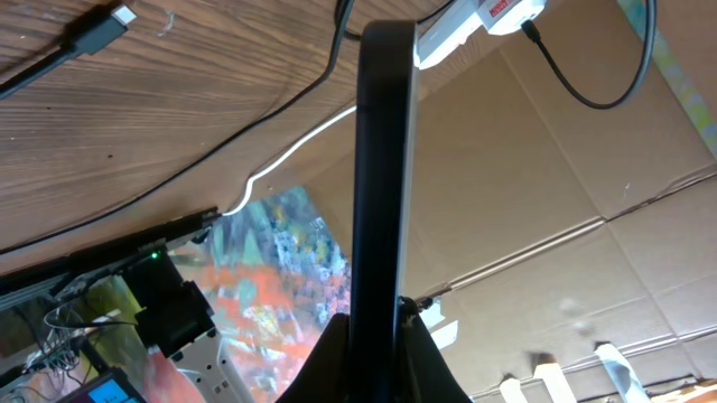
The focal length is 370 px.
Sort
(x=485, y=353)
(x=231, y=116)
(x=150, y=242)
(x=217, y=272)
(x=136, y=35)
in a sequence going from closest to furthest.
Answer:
1. (x=136, y=35)
2. (x=231, y=116)
3. (x=150, y=242)
4. (x=485, y=353)
5. (x=217, y=272)

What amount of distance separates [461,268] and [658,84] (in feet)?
1.844

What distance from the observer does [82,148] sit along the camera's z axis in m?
0.236

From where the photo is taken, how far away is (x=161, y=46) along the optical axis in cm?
19.2

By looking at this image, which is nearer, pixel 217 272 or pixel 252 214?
pixel 252 214

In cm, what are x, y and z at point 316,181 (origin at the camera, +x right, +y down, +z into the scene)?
(-11.9, -5.6, 101.5)

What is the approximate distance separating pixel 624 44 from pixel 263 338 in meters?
1.267

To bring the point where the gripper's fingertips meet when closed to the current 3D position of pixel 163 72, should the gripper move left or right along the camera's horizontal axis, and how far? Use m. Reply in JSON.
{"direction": "left", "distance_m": 0.114}

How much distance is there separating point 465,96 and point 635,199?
42.2 cm

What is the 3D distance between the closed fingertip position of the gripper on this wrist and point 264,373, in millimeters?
1359

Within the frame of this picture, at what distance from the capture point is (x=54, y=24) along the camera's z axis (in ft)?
0.477

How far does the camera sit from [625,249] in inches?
31.33

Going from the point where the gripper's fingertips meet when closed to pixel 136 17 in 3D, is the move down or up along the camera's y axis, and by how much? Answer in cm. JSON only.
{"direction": "up", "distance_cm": 11.8}

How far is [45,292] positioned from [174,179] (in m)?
0.216

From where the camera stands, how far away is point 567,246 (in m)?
0.836

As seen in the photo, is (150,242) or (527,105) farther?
(527,105)

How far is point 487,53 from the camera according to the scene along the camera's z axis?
771 millimetres

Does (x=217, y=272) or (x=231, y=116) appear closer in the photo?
(x=231, y=116)

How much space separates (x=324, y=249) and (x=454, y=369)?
1.643 ft

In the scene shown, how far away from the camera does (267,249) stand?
1155 mm

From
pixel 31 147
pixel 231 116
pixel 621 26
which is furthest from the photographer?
pixel 621 26

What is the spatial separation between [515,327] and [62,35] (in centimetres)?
101.4

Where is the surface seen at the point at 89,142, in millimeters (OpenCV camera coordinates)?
(-175, -38, 233)

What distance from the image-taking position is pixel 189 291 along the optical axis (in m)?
0.479

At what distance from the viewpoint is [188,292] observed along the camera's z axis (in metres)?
0.478

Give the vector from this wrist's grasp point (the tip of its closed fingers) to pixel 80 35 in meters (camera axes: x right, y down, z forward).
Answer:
(-0.116, -0.104, 0.056)

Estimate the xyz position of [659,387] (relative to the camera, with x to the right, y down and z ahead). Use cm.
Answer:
(69.5, 43.1, 83.7)
